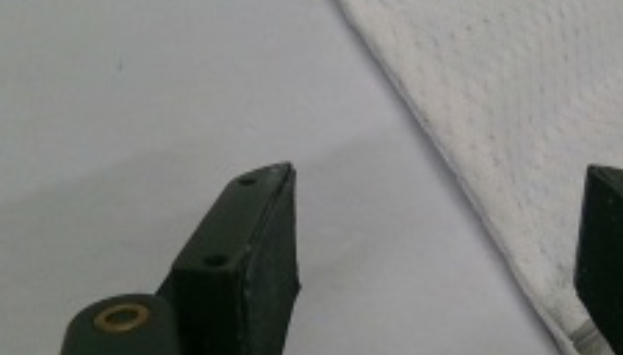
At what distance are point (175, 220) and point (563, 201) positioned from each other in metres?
0.107

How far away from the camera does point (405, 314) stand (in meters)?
0.148

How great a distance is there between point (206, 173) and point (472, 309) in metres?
0.076

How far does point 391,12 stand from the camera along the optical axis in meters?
0.180

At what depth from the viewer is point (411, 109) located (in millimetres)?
171

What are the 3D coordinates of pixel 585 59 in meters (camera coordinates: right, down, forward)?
(0.091, -0.039, 0.191)

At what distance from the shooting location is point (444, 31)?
181 millimetres

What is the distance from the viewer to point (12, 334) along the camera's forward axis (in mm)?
129

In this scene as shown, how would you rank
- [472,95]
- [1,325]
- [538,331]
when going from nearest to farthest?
[1,325], [538,331], [472,95]

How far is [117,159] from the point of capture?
14.8cm

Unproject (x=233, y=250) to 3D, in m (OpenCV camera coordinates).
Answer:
(-0.010, 0.010, 0.080)

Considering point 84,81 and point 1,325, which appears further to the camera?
point 84,81

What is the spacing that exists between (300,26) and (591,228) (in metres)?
0.104

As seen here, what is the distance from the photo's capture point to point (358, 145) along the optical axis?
16.3cm

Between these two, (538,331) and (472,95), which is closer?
(538,331)

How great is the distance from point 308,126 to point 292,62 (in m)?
0.020

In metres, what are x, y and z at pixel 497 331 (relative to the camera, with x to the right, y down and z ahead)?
(0.048, 0.040, 0.151)

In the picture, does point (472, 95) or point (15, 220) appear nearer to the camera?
point (15, 220)

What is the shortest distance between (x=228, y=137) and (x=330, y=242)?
37 mm

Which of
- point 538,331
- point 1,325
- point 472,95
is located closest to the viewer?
point 1,325

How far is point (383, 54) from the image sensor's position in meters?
0.174

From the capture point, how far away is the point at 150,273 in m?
0.139

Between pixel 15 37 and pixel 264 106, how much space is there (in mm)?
61
